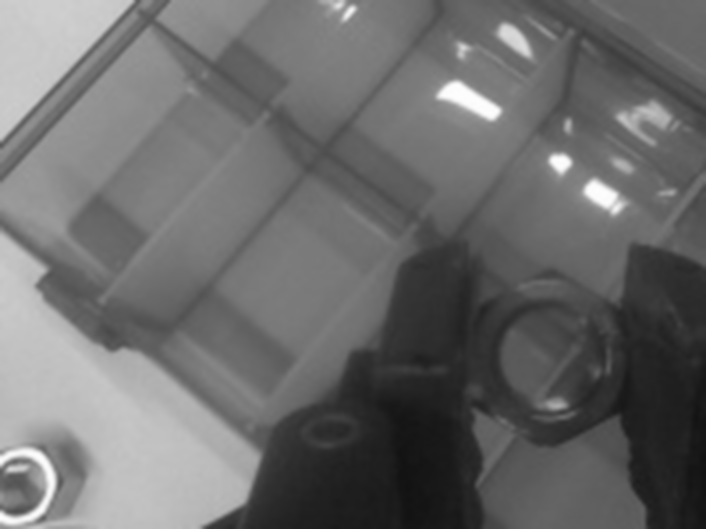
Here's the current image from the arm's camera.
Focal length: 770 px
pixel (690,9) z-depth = 22.3 cm.
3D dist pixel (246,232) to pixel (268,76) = 5.2 cm.
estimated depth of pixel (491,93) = 23.1 cm.
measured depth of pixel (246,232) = 23.2 cm.
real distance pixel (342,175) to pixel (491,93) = 5.1 cm.
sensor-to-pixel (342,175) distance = 23.4 cm.
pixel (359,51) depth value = 21.6 cm.
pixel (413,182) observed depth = 23.0 cm.
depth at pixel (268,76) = 24.8 cm.
